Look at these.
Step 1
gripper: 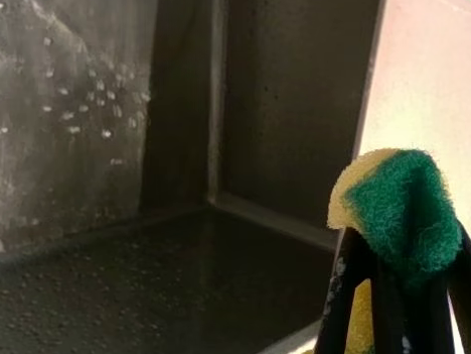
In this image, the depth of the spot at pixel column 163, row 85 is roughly 575 mm.
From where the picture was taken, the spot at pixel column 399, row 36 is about 406 mm away.
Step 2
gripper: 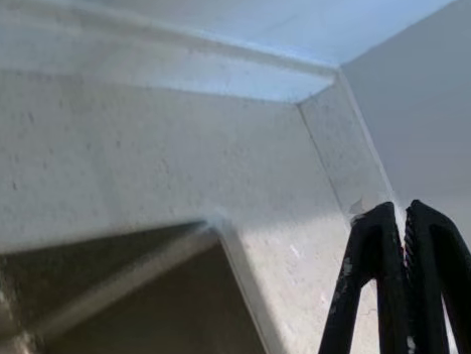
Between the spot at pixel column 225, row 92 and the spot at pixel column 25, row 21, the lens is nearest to the spot at pixel column 25, row 21.
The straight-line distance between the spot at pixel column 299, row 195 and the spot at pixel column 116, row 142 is 193 mm.
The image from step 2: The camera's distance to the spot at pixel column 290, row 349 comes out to 462 mm.
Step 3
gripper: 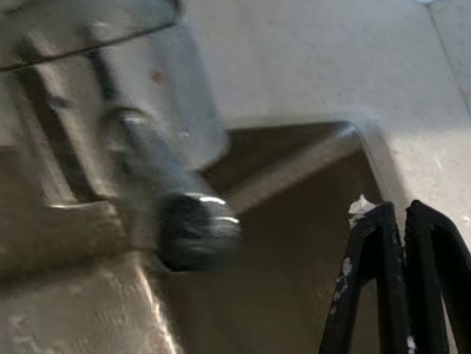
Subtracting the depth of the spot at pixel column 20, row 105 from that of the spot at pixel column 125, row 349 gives 314 mm.
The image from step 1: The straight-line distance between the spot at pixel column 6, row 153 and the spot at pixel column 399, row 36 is 275 mm.
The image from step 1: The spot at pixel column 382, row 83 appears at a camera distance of 406 mm.
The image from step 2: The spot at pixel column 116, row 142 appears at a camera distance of 443 mm.
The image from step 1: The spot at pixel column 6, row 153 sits 486 mm from the camera.
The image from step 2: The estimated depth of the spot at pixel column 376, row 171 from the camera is 566 mm.
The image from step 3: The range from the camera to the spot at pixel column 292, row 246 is 428 mm.
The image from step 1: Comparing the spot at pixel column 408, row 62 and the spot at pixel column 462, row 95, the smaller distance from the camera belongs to the spot at pixel column 408, row 62.
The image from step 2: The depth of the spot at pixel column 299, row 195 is 580 mm.
